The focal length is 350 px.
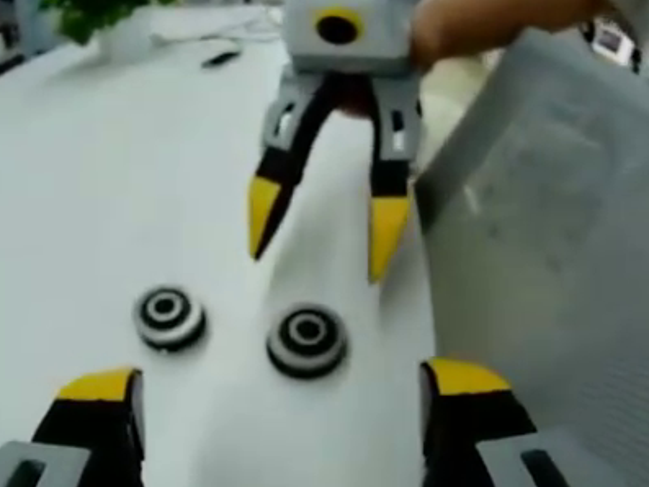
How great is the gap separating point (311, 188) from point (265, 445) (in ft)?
0.71

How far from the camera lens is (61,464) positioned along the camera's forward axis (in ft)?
0.16

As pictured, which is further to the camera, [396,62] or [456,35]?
[456,35]

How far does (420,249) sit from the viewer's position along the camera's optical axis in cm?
26.6

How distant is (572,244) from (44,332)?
349 millimetres

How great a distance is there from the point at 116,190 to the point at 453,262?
12.23 inches

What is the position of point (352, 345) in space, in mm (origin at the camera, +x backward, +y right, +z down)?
(-201, 18, 61)

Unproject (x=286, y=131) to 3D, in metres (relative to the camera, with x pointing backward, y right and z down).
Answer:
(-0.208, -0.023, -0.070)

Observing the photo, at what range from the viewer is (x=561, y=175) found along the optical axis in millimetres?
204

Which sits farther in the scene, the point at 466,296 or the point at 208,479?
the point at 466,296

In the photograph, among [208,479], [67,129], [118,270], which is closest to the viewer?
[208,479]

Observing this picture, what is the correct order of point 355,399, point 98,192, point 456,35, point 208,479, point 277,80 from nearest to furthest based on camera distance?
point 208,479 < point 355,399 < point 456,35 < point 98,192 < point 277,80

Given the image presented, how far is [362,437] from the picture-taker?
161 mm

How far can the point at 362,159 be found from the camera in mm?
355

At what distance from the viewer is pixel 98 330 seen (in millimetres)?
180

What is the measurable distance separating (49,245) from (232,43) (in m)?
0.72

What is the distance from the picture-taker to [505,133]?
10.25 inches

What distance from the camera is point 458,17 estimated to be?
0.23 m

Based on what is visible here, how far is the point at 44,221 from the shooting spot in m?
0.24

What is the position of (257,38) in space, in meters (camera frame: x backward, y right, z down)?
(-0.785, -0.163, -0.536)

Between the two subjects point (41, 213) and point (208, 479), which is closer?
point (208, 479)

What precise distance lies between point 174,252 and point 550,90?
0.31 metres

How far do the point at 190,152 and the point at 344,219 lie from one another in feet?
0.60
